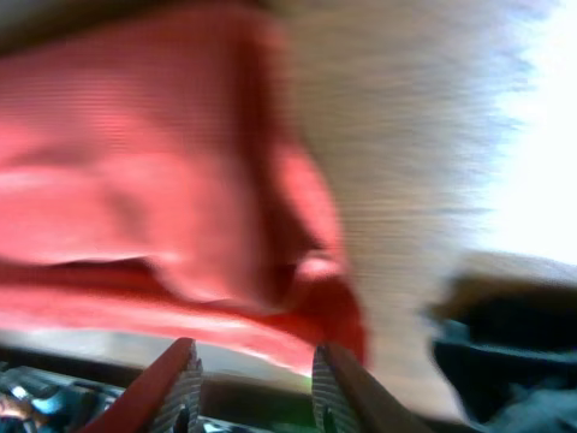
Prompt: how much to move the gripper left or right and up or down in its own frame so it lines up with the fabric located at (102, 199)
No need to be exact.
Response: Left 4 cm, up 3 cm.

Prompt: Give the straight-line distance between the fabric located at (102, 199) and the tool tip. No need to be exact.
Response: 6 cm.

